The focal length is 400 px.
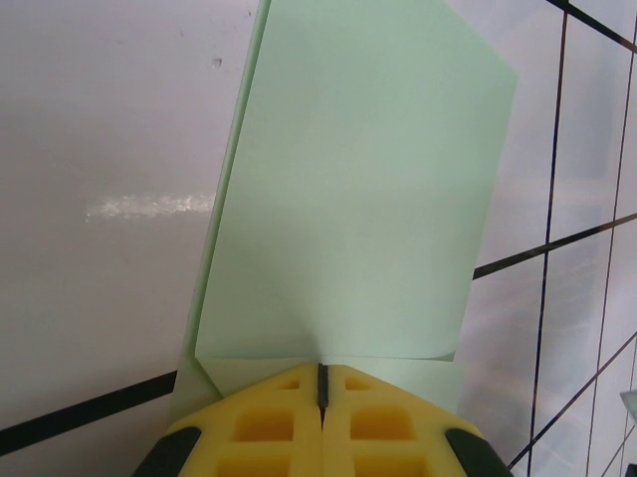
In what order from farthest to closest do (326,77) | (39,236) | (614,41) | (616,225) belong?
(616,225) → (614,41) → (326,77) → (39,236)

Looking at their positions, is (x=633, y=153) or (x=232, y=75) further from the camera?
(x=633, y=153)

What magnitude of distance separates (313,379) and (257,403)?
0.014m

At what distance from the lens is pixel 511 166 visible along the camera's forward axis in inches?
5.73

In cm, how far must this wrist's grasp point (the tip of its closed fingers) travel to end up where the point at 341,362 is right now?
0.9

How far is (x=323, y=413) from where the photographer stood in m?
0.069

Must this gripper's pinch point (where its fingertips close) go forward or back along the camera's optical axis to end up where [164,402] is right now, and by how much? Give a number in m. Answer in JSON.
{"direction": "back", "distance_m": 0.022}

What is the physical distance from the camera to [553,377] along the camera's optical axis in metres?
0.204

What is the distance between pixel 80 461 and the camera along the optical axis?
64mm

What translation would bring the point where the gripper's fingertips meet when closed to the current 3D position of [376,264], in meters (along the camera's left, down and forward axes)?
(-0.014, -0.028, 0.011)

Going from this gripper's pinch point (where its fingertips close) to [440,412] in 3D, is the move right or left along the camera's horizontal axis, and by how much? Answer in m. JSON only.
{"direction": "right", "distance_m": 0.020}

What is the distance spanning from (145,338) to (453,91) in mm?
106

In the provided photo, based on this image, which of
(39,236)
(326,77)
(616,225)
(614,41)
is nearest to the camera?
(39,236)

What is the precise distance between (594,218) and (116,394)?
242 mm

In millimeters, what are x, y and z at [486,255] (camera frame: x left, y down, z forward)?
(-61, 5, 142)

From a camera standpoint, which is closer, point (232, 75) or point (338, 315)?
point (232, 75)

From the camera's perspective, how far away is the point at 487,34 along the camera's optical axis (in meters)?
0.125

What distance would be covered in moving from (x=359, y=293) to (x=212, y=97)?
0.192 feet

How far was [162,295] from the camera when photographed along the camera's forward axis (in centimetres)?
7.0

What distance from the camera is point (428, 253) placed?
11.9 cm

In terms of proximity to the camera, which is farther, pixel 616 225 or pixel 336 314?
pixel 616 225

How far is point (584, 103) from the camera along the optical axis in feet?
0.605

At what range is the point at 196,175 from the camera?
0.071 metres

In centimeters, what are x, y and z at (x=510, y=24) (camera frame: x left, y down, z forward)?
(-6.6, -7.4, 13.3)

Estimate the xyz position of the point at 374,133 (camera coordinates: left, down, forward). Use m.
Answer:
(-0.014, -0.027, 0.098)

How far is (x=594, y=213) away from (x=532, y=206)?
8.2 cm
